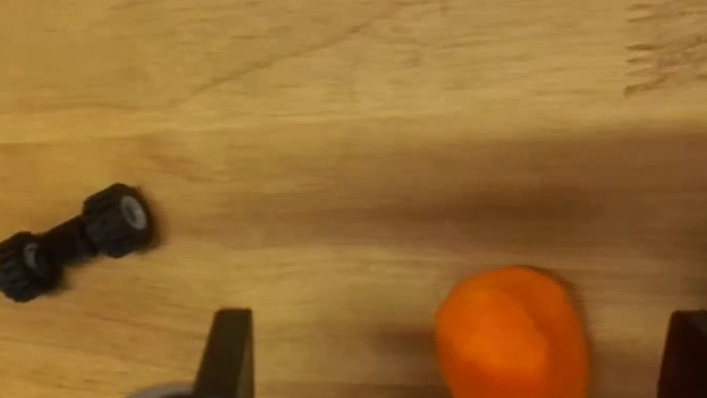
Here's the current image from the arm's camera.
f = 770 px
Question: How far is the orange rubber duck at (516, 355) from me, looking through this camera? No need to be exact. Don't use digits.
Answer: eighteen centimetres

Question: How far is the spot at pixel (655, 216) from me, looking through this camera? No need to be exact. Don't use digits.
Answer: twenty centimetres

Question: How much is the distance from the spot at pixel (679, 195) to the orange rubber duck at (516, 355)? No need to be exact. Don't use digits.
Answer: six centimetres

Question: Which sits closer to the camera, the spot at pixel (698, 396) or the spot at pixel (492, 155), in this frame?
Answer: the spot at pixel (698, 396)

Question: I'd like the distance from the camera to the spot at pixel (313, 96). No need to be exact. Don't use digits.
Answer: twenty-two centimetres

